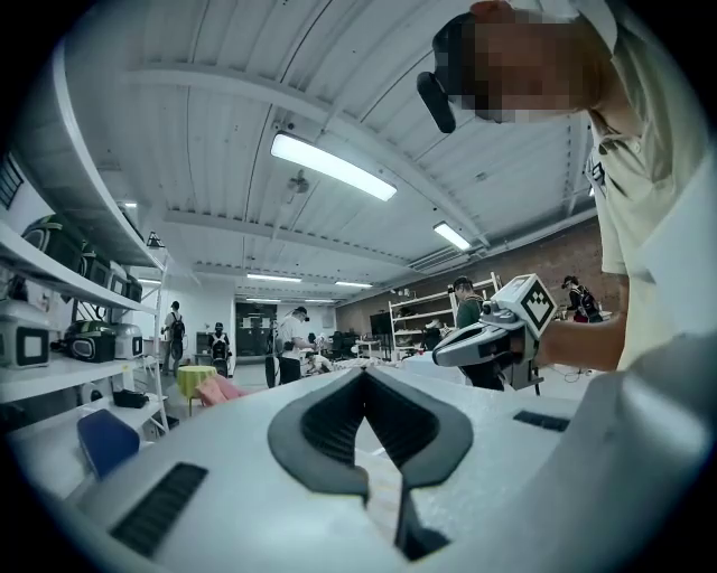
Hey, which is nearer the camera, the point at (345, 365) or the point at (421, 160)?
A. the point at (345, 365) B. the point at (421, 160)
B. the point at (421, 160)
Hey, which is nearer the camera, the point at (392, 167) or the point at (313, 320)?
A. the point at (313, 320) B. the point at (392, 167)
B. the point at (392, 167)
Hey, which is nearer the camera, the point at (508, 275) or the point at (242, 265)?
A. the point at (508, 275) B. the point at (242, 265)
A. the point at (508, 275)
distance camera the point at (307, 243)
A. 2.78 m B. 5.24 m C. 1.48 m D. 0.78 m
A. 2.78 m
